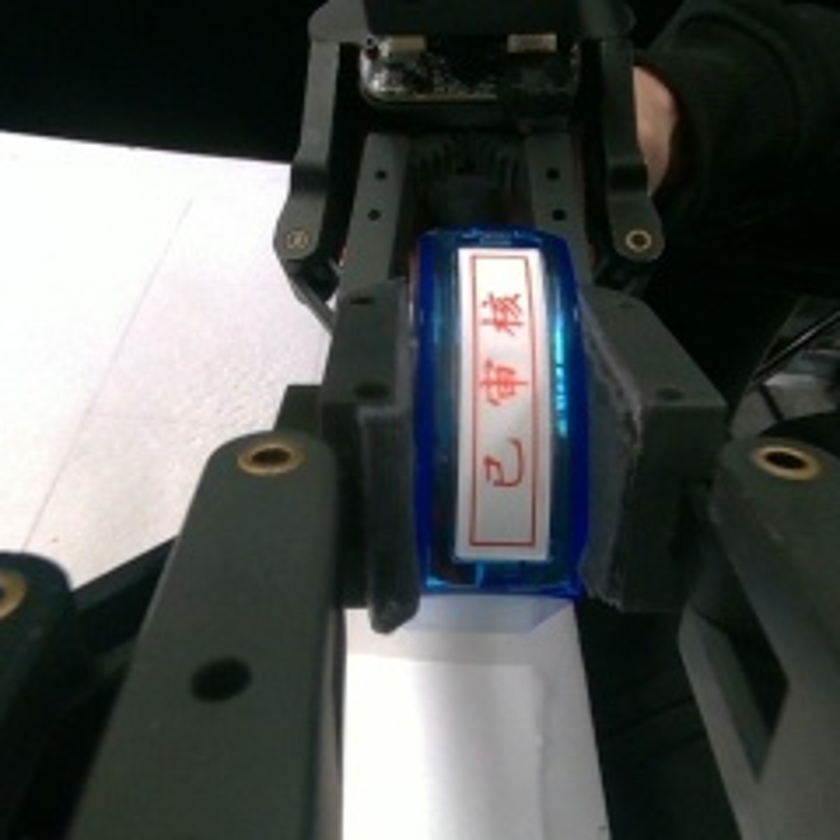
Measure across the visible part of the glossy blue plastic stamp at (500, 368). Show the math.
Physical span ≈ 5.3 cm
Edge pixels: (498, 228), (504, 589)
Span in pixels = √((504 - 498)² + (589 - 228)²) = 361 px
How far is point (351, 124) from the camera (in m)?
0.17
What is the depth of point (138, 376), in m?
0.34
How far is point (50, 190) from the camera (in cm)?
44.1
